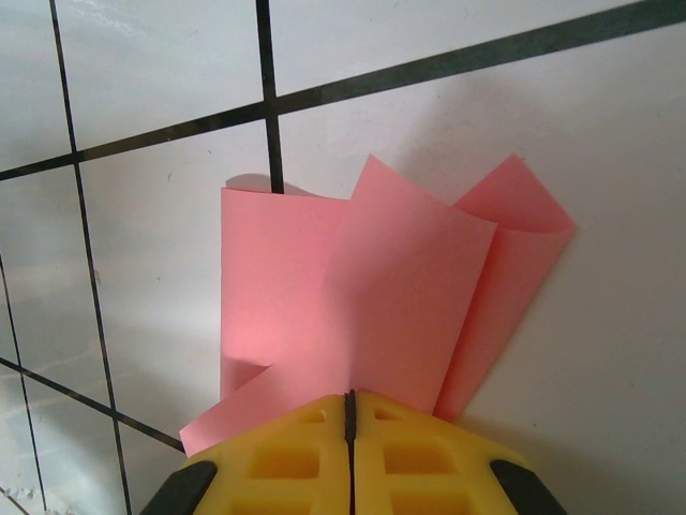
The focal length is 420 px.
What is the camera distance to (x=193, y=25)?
10.6 cm

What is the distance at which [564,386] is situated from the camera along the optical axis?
69mm

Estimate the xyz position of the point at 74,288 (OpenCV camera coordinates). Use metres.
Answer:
(-0.109, 0.011, 0.170)

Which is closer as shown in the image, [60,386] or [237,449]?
[237,449]

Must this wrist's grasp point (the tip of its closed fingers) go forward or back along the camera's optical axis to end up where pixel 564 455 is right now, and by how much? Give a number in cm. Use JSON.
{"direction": "back", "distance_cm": 2.3}

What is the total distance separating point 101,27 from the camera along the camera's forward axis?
0.130 m

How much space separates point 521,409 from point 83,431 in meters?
0.194

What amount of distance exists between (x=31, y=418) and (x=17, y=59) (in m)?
0.182

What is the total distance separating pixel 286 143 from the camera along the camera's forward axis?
0.095 m

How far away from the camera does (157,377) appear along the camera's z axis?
5.64 inches

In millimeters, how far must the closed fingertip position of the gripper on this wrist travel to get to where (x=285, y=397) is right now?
21

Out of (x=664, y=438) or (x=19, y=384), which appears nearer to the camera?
(x=664, y=438)

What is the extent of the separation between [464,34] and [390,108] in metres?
0.017

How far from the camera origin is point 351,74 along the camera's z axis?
0.271ft

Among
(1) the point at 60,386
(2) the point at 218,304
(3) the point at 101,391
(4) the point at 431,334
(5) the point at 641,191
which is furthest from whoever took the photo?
(1) the point at 60,386

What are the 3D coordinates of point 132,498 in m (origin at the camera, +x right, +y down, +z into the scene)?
(-0.085, 0.096, 0.170)

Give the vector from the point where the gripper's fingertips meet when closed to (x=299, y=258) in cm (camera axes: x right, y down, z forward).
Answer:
(-1.2, -3.5, 0.3)

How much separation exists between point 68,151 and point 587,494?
185 mm

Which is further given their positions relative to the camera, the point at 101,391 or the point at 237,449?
the point at 101,391

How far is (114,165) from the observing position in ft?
0.455

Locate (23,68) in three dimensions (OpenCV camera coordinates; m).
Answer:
(-0.127, -0.077, 0.166)

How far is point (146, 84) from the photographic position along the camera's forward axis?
12.2 centimetres

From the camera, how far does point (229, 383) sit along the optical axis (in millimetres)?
119

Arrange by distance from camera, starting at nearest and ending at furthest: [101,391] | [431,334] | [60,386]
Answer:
1. [431,334]
2. [101,391]
3. [60,386]

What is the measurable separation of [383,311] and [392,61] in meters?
0.047

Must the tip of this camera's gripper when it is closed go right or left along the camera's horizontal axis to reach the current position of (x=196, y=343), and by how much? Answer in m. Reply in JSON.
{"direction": "left", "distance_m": 0.046}

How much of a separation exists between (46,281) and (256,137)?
0.146m
